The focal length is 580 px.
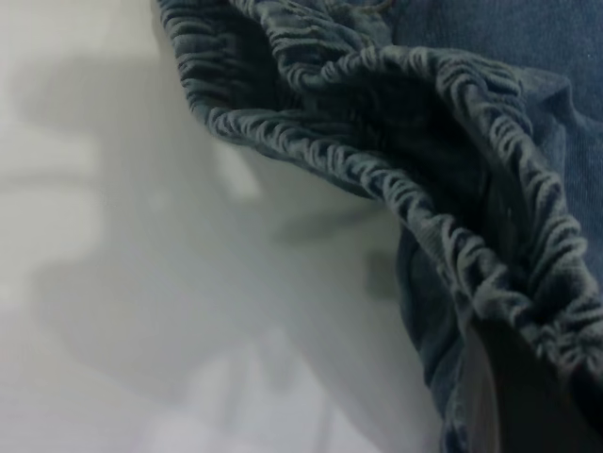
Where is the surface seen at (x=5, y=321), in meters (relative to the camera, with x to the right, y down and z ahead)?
(-0.144, 0.042, 0.278)

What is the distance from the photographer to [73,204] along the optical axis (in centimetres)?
28.6

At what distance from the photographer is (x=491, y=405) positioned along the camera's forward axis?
95 mm

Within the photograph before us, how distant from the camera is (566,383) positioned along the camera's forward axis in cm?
10.0

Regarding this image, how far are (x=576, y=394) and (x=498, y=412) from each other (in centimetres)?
1.6

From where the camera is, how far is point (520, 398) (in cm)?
9.5

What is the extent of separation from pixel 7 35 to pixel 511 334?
0.284m

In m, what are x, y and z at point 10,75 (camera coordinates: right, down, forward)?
(-0.147, -0.078, 0.289)

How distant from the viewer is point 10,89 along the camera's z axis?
289 millimetres

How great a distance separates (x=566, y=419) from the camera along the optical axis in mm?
91

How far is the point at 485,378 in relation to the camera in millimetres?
104

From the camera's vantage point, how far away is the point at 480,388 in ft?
0.341

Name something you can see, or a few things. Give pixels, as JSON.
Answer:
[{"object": "gathered waistband", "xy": [376, 171]}]
